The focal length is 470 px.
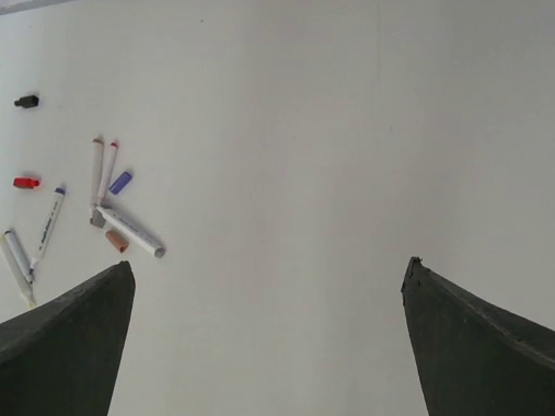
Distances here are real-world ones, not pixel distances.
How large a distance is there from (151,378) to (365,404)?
0.741 ft

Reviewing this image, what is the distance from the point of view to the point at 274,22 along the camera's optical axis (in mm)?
586

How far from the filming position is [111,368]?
126mm

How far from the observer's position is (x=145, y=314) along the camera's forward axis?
523 mm

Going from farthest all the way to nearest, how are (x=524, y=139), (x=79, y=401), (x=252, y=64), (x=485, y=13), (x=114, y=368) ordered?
(x=252, y=64) → (x=485, y=13) → (x=524, y=139) → (x=114, y=368) → (x=79, y=401)

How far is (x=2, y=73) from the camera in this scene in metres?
0.701

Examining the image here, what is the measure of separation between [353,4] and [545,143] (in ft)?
0.877

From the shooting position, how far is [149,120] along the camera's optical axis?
0.597m

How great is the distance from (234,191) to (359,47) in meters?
0.217

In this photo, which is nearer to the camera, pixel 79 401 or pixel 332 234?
pixel 79 401

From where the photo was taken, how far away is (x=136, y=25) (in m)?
0.651

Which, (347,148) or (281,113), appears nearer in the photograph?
(347,148)

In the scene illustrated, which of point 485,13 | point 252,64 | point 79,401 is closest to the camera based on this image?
point 79,401

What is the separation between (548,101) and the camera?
1.526ft

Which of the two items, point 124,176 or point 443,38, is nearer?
point 443,38

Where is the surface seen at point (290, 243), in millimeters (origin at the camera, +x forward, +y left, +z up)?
(498, -14, -38)

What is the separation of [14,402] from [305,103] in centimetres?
49.3

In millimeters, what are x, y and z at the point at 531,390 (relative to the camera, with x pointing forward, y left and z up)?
(76, -41, -30)

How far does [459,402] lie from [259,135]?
0.464 metres

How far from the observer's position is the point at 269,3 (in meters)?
0.597

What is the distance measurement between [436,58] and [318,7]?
0.160m

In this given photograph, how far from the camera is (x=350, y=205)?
49.2 centimetres

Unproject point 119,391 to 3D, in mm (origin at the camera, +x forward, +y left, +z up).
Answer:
(505, 171, -199)
